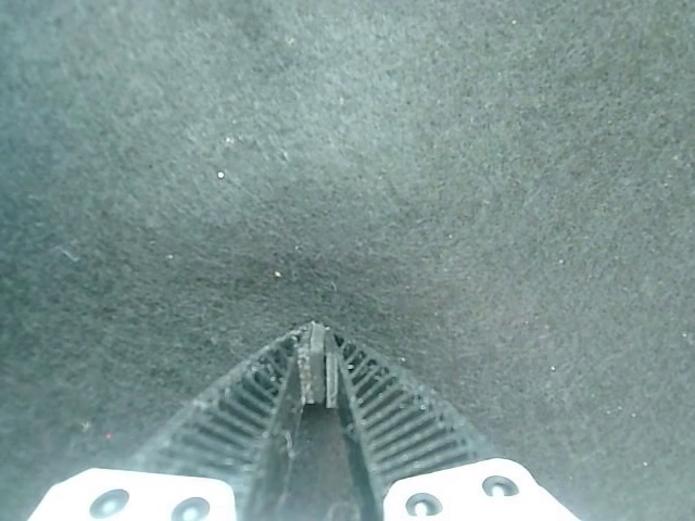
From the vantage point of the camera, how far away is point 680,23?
11.2 centimetres

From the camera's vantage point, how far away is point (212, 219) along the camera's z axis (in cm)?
12.5

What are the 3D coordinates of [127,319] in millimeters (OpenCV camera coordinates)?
(-59, 15, 127)

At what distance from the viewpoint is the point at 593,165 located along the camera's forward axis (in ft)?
0.368

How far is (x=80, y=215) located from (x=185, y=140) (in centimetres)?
3.2

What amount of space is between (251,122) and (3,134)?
5.4 cm

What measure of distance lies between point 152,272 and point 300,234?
1.53 inches

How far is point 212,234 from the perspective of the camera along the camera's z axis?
12.5 centimetres

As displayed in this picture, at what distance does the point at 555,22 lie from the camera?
0.365 ft

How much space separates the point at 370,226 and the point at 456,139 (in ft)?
0.091

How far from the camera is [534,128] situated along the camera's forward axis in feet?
0.356

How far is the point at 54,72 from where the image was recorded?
0.349ft

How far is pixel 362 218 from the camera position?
0.112m

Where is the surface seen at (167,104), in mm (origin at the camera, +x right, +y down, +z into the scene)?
(-42, -35, 110)

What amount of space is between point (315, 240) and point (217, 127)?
0.036 metres

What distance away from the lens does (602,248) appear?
11.6 centimetres

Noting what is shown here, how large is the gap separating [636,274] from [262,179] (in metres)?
0.094

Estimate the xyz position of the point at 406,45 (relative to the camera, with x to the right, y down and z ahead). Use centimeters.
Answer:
(1.1, -4.8, 11.0)
